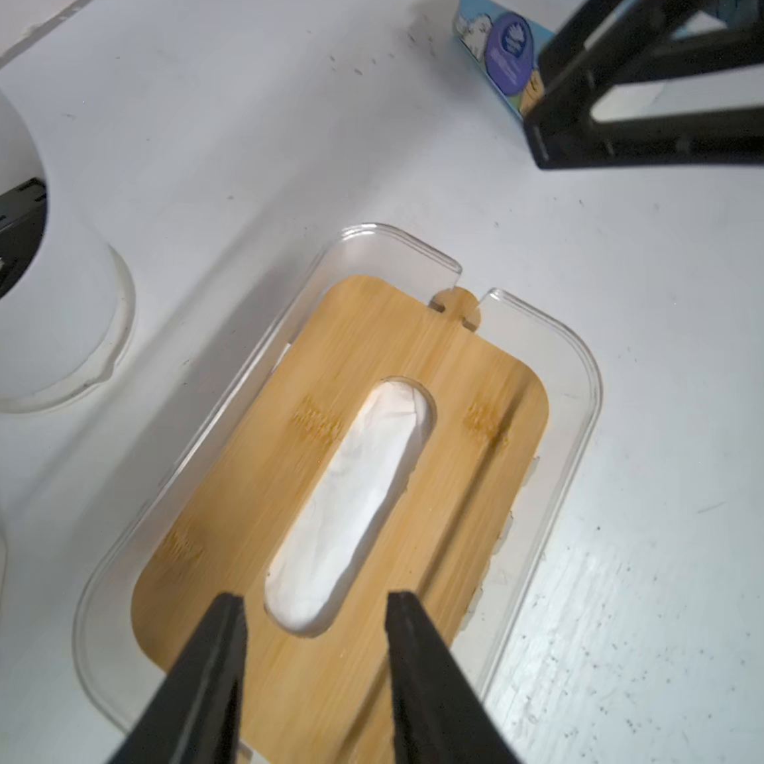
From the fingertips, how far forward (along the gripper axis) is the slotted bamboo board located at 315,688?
1.0 in.
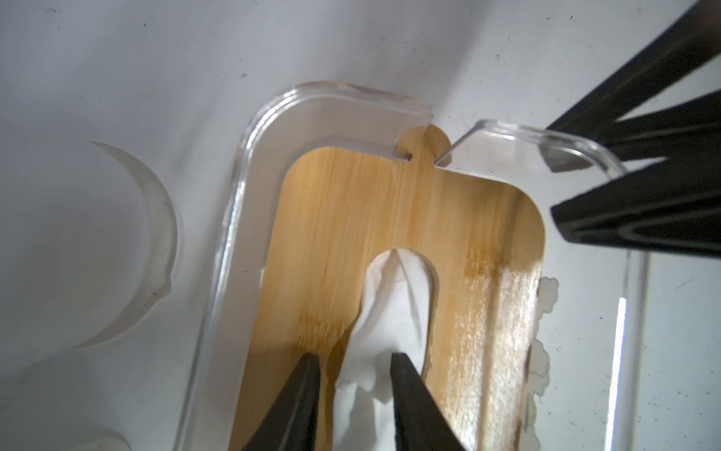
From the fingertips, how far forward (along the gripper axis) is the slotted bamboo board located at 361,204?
1.1 in.
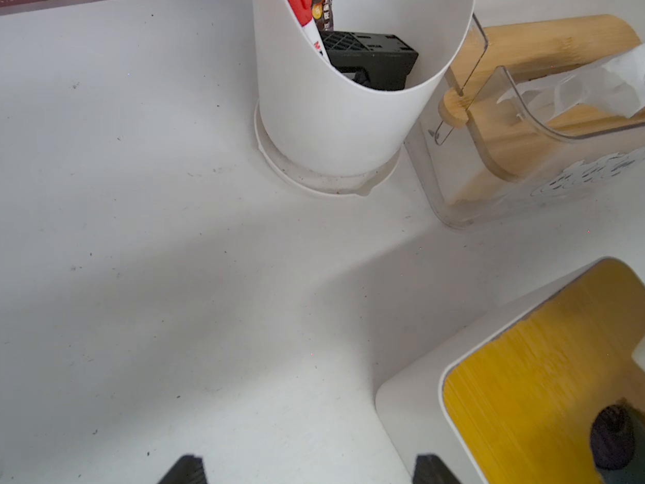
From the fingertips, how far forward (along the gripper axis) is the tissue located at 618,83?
5.1 in.
